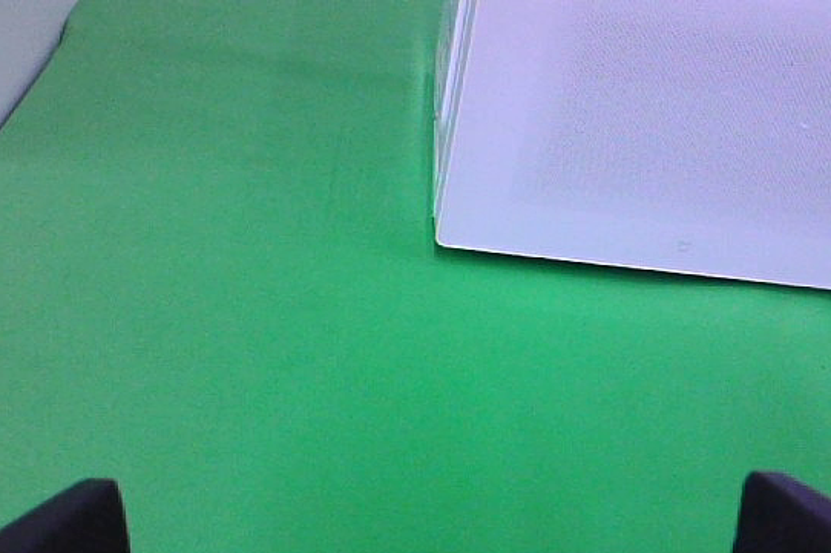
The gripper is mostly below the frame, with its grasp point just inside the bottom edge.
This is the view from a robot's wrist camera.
Operator: How much reach is still needed along the approach axis to get level with the microwave at (684, 137)?
Robot: 36.0 centimeters
Operator: The microwave at (684, 137) on the left side of the tool?
Robot: nope
Operator: Tell me the up/down offset of the microwave at (684, 137) relative to the end effector's line of sight in the wrist image.
Robot: up by 2.2 centimeters
